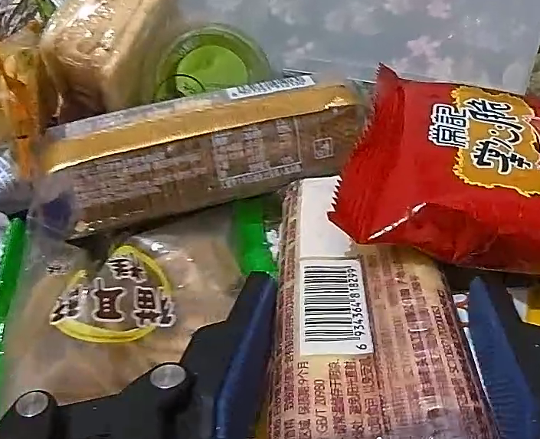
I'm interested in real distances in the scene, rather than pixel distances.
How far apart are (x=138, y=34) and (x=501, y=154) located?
5.00 inches

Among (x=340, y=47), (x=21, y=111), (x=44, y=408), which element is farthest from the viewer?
(x=340, y=47)

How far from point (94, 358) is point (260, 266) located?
0.061 m

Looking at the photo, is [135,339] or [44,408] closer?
[44,408]

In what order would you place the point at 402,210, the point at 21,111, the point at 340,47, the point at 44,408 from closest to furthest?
the point at 44,408 < the point at 402,210 < the point at 21,111 < the point at 340,47

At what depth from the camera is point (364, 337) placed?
0.317 ft

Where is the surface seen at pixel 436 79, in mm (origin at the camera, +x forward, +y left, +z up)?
(170, -63, 54)

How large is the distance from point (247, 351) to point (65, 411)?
0.038 metres

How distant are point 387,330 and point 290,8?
0.122 m

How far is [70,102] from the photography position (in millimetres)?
166

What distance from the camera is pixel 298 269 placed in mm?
117

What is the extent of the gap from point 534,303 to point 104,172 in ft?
0.445

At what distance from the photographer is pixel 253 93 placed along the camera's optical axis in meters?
0.159

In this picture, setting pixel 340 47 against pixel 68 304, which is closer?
pixel 68 304

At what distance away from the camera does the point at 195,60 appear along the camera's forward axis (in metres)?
0.178

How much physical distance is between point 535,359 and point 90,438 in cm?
8.0

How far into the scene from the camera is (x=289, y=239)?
129mm

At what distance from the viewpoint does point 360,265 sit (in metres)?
0.114

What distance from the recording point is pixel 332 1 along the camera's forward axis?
15.2 centimetres

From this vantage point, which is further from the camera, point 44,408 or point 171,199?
point 171,199

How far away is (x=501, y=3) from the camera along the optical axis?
12.1 cm

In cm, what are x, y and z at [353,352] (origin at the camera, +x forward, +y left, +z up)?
(9.4, -1.6, -2.7)

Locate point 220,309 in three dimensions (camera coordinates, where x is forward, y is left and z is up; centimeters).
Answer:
(13.6, 1.5, -2.6)
